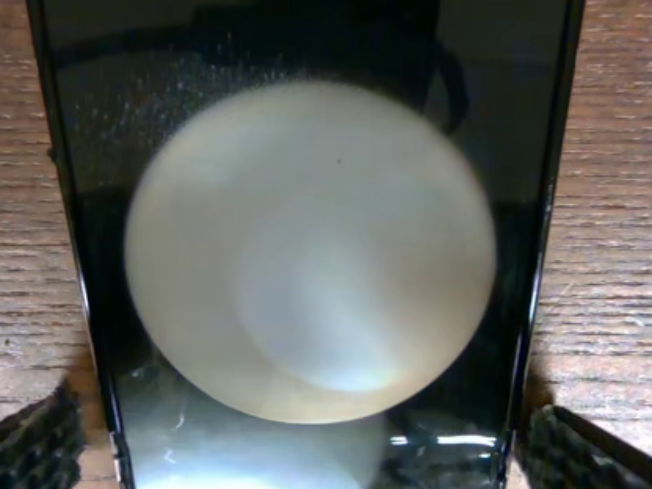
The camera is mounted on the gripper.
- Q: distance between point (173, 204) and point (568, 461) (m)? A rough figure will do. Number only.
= 0.08
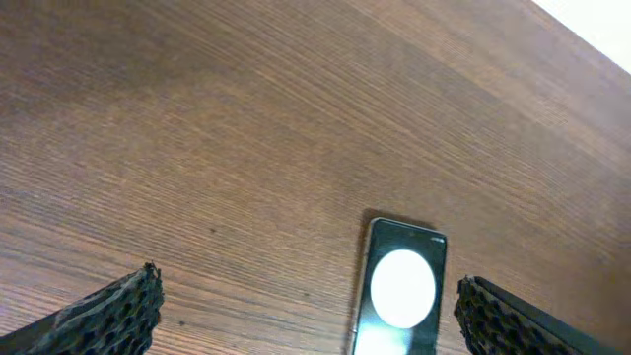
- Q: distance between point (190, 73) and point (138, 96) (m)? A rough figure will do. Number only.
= 0.04
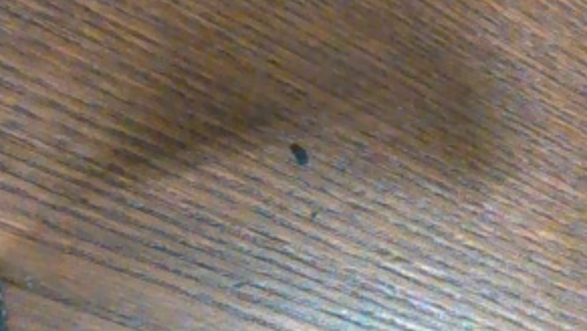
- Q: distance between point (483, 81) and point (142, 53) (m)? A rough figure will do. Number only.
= 0.06
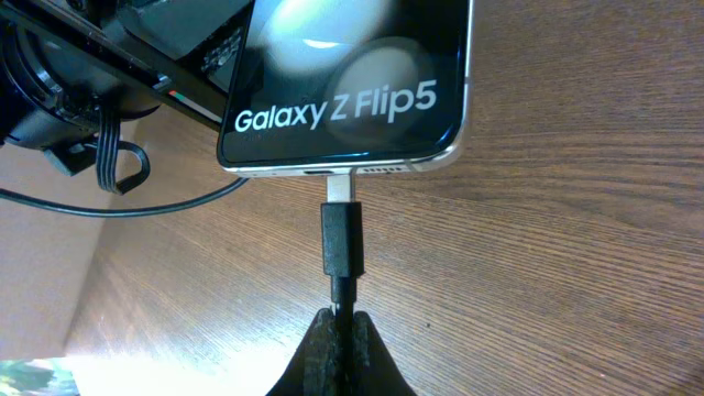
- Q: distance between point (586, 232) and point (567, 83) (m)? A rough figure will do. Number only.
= 0.08
